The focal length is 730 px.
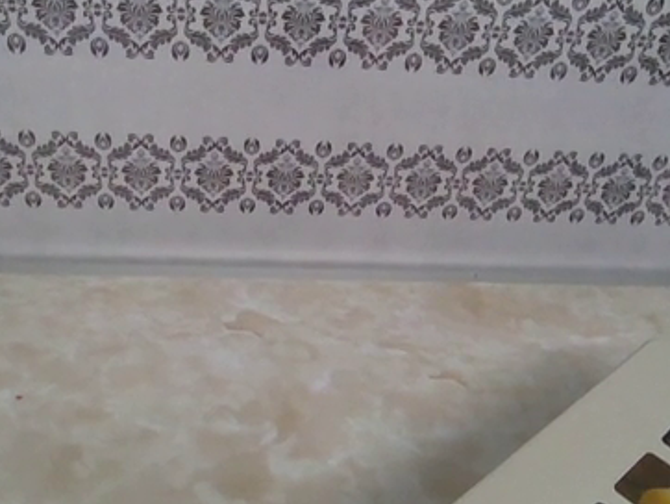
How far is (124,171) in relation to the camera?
0.587 meters

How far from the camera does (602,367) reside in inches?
22.92

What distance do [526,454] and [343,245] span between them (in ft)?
1.019

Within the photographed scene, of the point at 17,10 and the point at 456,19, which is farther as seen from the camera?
the point at 456,19

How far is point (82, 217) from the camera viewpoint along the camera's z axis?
604 mm

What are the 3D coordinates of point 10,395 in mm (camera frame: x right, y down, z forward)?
(-219, 97, 471)

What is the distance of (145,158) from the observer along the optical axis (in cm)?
58.4

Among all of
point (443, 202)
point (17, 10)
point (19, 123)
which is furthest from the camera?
point (443, 202)

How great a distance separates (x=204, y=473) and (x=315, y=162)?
27.7 centimetres

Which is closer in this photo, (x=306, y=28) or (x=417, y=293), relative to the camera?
(x=306, y=28)

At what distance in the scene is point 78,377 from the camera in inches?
19.47

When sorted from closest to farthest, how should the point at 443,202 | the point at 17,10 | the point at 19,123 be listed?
1. the point at 17,10
2. the point at 19,123
3. the point at 443,202

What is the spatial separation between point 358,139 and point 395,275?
5.09 inches

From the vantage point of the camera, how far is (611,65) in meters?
0.606

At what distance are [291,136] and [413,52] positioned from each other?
0.115m

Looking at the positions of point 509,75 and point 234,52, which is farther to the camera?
point 509,75

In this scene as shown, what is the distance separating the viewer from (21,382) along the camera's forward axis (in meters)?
0.482

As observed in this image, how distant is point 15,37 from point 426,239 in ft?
1.255

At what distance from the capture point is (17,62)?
0.522m

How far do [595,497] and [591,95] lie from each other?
360 mm

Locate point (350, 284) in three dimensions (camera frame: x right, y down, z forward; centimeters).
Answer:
(1.2, 2.8, 62.3)

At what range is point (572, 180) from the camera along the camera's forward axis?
2.173 feet

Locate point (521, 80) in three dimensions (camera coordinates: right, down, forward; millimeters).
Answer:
(148, -137, 600)
